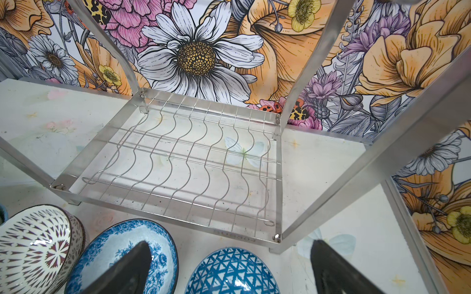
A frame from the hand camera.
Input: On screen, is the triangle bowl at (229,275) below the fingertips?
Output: yes
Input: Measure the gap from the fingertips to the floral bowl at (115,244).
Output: 21.6 centimeters
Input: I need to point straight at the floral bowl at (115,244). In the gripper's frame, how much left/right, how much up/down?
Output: 15.7 centimeters to the left / 11.6 centimeters down
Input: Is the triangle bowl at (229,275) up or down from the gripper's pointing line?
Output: down
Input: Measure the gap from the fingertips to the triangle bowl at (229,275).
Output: 14.7 centimeters
